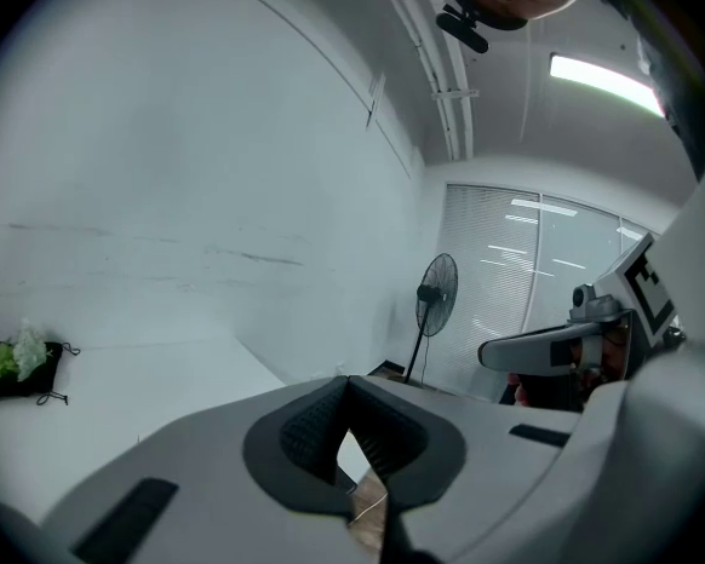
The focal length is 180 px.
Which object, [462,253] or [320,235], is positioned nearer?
[320,235]

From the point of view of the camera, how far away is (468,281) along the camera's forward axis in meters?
1.850

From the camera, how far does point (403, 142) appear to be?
146.1cm

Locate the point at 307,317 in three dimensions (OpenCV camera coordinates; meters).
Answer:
(-0.232, 0.182, 0.904)

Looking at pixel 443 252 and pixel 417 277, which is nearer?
pixel 443 252

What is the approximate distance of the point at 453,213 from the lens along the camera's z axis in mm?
1945

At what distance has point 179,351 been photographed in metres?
0.388

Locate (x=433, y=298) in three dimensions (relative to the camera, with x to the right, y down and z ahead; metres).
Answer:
(0.768, 0.152, 1.664)

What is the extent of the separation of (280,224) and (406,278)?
1.731 meters

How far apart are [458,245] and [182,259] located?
2.297 meters

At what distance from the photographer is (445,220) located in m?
1.994

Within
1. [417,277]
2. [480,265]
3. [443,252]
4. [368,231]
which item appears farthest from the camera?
[417,277]

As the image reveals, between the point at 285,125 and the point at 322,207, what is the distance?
39.5 centimetres

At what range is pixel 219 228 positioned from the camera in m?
0.491

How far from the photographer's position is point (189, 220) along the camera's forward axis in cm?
40.9

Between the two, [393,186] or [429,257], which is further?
[429,257]

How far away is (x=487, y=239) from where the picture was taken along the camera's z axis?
69.14 inches

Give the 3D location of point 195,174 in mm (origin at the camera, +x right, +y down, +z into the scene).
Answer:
(-450, -318, 388)

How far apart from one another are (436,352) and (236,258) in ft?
7.106

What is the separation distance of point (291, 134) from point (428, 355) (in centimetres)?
232.3

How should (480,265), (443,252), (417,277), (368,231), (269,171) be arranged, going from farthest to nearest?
(417,277) → (443,252) → (480,265) → (368,231) → (269,171)

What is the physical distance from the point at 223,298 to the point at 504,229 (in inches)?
97.39

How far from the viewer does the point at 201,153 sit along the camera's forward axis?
38.0 centimetres
